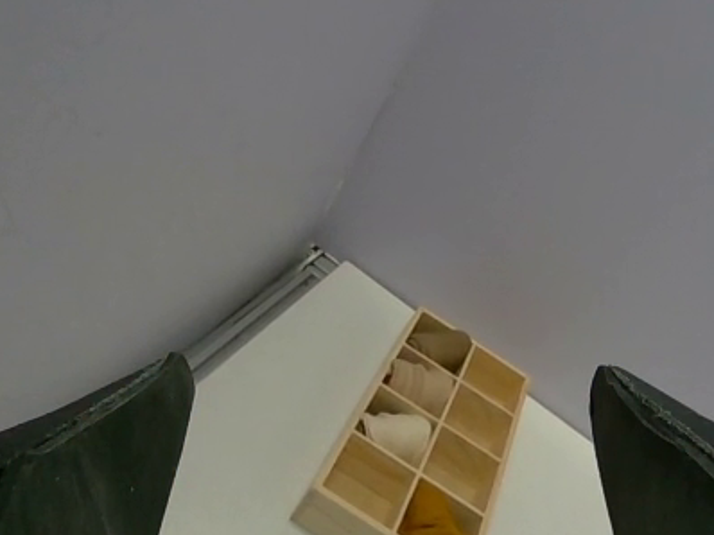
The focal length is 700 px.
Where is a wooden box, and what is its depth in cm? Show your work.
Position in the image: (354, 507)
Endpoints: (354, 415), (495, 500)
Size in pixels = √((495 - 354)² + (500 - 415)²) = 165 px
Real size ≈ 15.9 cm
Depth = focal length · real size / size in pixels = 700 · 15.9 / 165 = 67.5 cm
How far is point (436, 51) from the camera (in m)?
0.73
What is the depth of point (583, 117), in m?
0.71
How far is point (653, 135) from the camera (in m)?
0.69
